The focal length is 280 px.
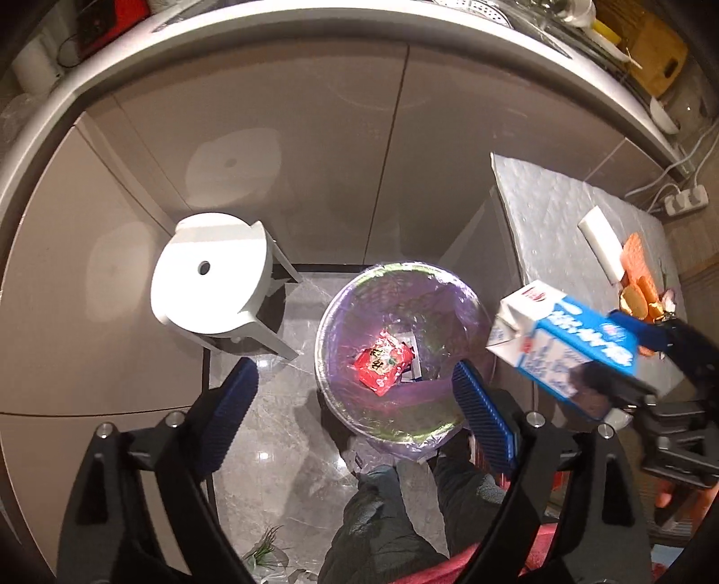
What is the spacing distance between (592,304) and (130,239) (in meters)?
0.812

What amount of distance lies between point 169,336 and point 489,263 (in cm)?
75.8

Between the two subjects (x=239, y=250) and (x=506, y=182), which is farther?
(x=239, y=250)

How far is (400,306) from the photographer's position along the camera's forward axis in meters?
0.518

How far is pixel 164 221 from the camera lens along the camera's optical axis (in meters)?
0.561

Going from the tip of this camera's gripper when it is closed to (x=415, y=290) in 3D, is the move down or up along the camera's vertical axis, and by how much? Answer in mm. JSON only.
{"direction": "up", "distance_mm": 37}

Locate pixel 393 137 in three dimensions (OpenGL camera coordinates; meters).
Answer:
(0.064, 0.254, -0.401)

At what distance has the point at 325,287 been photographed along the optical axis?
996 millimetres

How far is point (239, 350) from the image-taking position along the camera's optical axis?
0.909 m

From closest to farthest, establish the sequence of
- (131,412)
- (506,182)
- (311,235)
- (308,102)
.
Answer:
(506,182)
(308,102)
(131,412)
(311,235)

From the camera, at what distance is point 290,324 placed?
37.37 inches

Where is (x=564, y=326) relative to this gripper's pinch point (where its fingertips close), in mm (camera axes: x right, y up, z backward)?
(129, 14, -3)

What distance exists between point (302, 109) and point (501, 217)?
0.333 m

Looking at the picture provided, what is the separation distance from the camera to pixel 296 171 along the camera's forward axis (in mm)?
481

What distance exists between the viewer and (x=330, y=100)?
32.9cm

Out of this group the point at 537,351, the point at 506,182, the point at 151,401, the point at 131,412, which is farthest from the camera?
the point at 151,401

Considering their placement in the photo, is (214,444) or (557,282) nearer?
(214,444)

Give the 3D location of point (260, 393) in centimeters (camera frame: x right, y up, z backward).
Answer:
(-32.4, -34.8, -87.1)

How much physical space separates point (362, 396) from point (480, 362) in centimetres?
20.4

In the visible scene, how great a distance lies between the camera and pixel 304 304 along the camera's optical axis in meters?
0.973

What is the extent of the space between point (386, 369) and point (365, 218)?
351 mm

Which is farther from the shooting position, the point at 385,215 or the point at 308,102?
the point at 385,215

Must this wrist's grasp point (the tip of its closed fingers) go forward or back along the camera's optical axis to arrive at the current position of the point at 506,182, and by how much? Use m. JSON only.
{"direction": "forward", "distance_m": 0.168}

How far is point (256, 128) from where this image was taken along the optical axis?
1.207 ft

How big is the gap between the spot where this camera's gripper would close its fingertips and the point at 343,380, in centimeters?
31.5

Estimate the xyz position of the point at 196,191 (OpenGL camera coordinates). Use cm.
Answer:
(-34.5, 21.9, -50.2)

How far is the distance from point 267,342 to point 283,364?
25.8 cm
